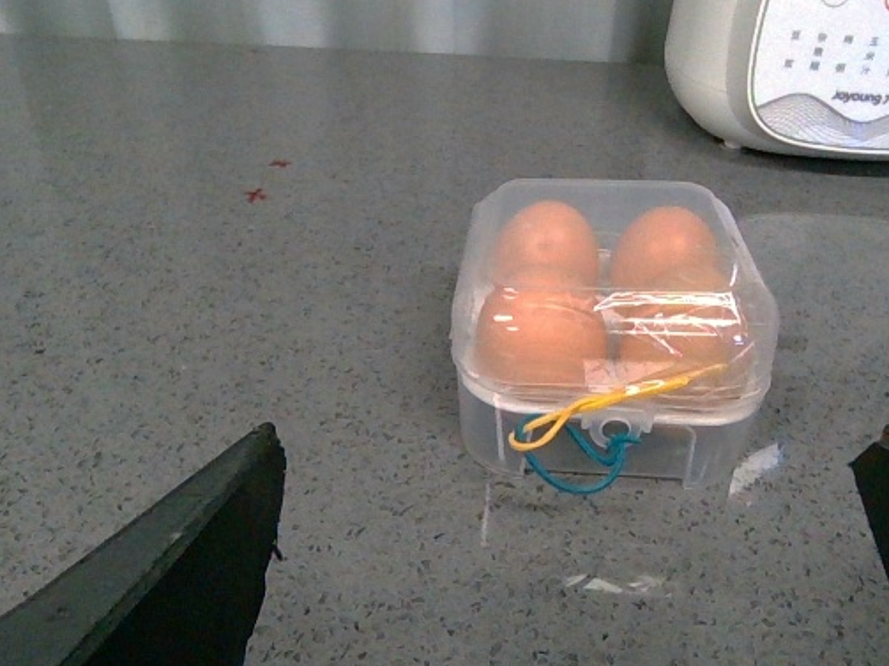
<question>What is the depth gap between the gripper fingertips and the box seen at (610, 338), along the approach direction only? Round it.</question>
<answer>roughly 10 cm</answer>
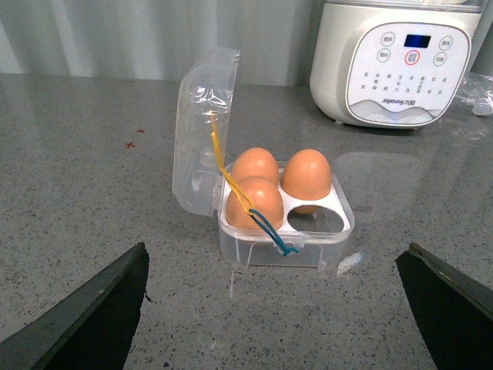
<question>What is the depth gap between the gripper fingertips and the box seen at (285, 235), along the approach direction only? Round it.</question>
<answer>roughly 9 cm</answer>
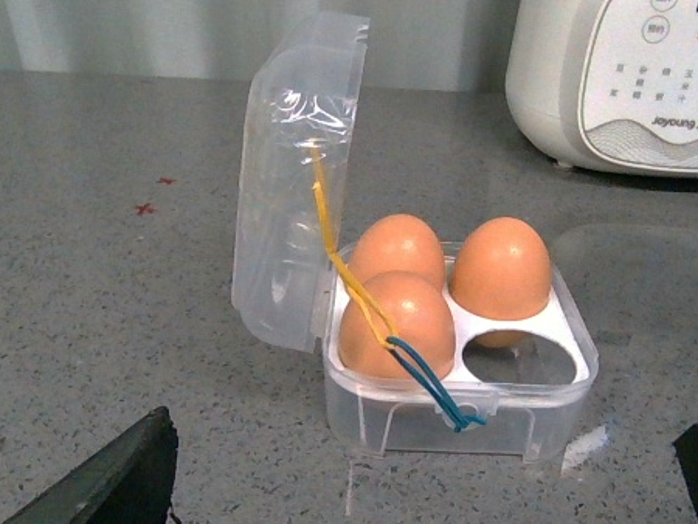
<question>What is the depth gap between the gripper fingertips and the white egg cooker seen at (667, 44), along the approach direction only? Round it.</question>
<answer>roughly 36 cm</answer>
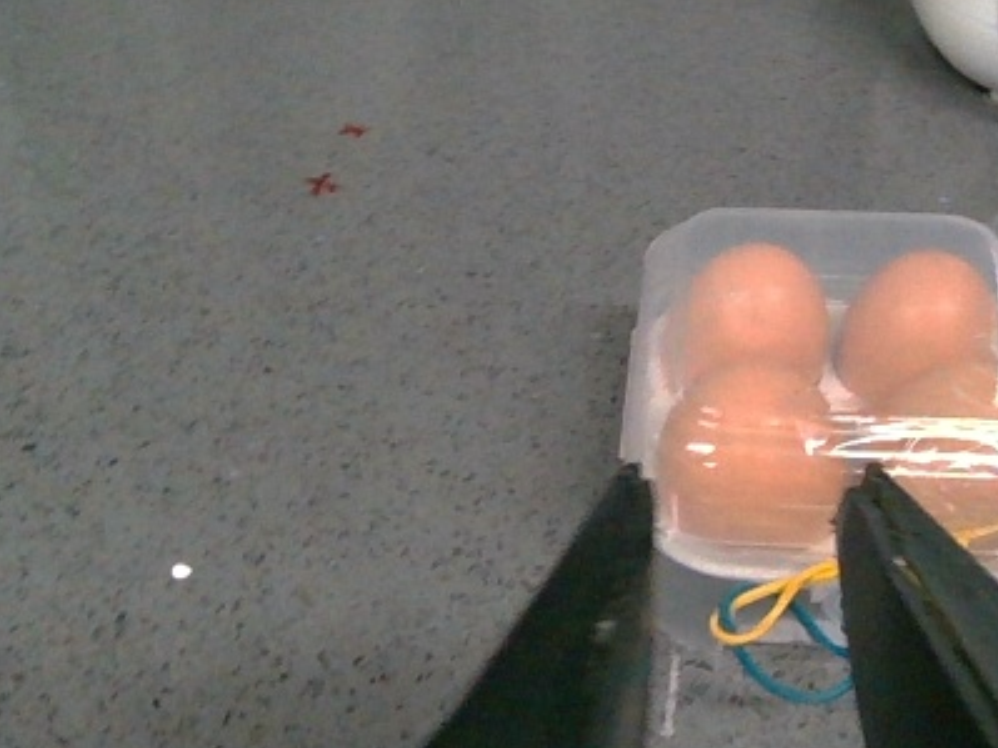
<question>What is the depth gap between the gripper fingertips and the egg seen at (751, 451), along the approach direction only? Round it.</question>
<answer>roughly 9 cm</answer>
